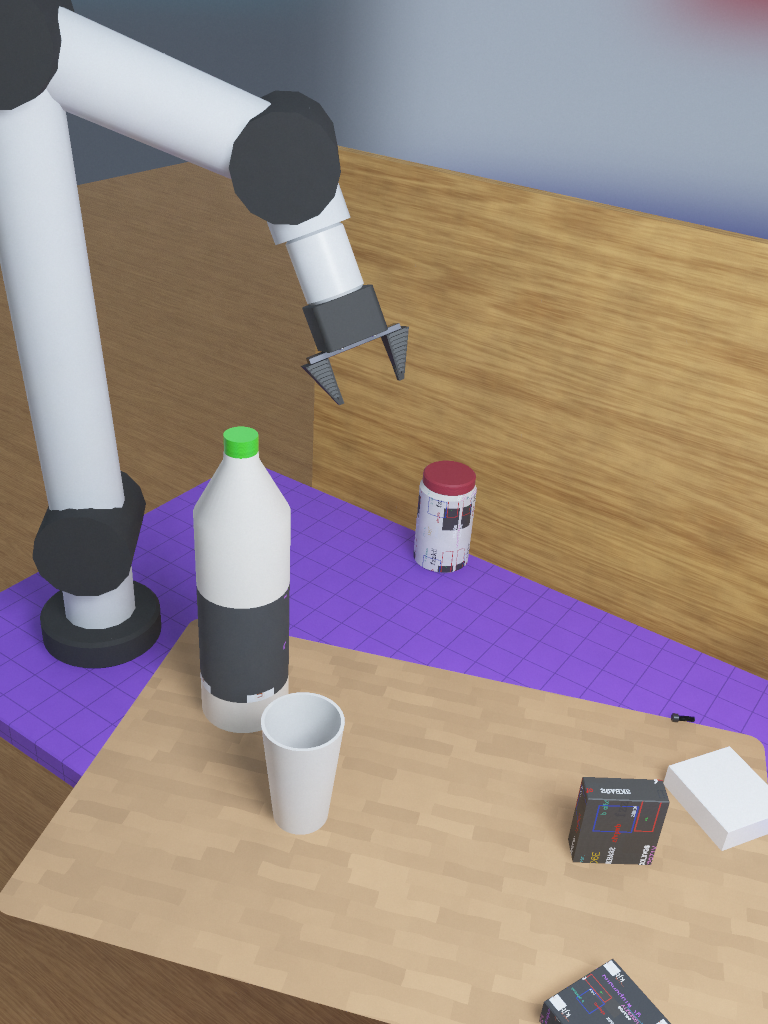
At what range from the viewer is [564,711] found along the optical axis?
41.35 inches

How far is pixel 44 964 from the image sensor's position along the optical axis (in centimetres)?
164.9

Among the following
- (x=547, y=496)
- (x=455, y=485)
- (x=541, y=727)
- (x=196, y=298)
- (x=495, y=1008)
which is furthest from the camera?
(x=196, y=298)

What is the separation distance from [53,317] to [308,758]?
44.3 cm

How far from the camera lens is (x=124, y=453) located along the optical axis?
3124 mm

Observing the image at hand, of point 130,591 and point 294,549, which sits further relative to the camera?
point 294,549

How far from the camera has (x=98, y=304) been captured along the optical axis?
4.191 m

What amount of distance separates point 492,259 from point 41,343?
24.75 inches

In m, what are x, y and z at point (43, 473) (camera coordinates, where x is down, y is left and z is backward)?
(-0.038, 0.335, -0.985)

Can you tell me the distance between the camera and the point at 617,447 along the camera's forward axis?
1.304 meters

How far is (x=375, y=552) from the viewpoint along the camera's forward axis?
128.3 cm

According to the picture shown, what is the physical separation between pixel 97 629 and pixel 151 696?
98 millimetres

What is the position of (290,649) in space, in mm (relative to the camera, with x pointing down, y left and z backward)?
(152, 104, -1109)

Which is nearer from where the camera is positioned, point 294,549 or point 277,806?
point 277,806

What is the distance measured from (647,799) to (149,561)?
0.669 meters

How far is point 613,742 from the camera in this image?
1.016m

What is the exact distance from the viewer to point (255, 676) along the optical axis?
96.0 cm
